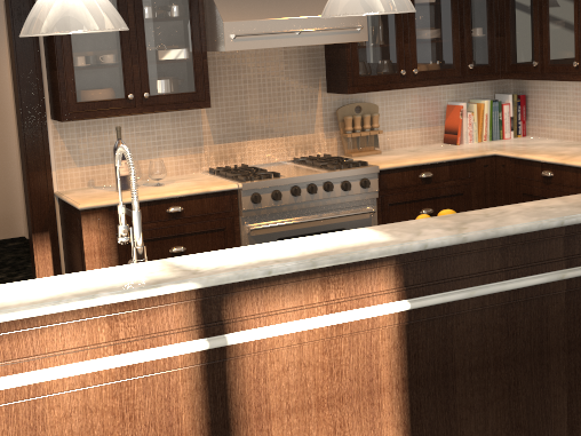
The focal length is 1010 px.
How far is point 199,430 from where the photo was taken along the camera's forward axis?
9.82ft

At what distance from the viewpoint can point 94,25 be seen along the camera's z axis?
2808mm

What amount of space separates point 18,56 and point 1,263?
9.83 ft

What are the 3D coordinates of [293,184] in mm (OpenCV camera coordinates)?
(16, -197, 5946)

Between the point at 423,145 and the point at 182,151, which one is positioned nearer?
the point at 182,151

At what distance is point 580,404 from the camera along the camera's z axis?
3.60 m

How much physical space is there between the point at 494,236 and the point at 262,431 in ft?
3.22

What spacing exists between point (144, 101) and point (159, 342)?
3184 mm

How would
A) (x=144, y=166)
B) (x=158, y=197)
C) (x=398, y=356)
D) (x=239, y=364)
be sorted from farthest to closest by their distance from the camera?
(x=144, y=166) → (x=158, y=197) → (x=398, y=356) → (x=239, y=364)

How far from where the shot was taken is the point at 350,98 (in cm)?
676

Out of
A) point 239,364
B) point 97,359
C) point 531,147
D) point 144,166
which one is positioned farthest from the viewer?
point 531,147

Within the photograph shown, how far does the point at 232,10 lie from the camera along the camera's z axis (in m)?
5.76

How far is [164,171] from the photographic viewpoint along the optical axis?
19.4ft

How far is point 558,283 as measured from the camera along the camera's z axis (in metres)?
3.47

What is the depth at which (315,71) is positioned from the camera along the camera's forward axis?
662cm

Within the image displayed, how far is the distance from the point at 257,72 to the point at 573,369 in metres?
3.45

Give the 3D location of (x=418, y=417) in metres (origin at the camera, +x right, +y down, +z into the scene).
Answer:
(0.41, 0.64, 3.32)

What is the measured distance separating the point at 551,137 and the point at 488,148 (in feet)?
1.88

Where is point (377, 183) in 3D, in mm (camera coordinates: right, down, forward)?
(534, -212, 6188)

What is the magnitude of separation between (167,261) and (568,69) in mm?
3946

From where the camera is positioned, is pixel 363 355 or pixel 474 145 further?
pixel 474 145

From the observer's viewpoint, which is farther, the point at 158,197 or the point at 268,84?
the point at 268,84

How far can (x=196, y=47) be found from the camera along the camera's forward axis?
19.5 ft
